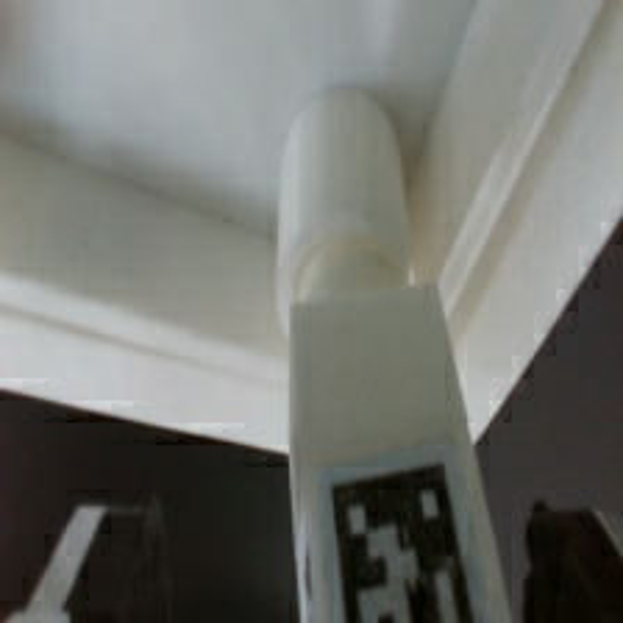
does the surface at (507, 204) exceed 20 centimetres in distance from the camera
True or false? False.
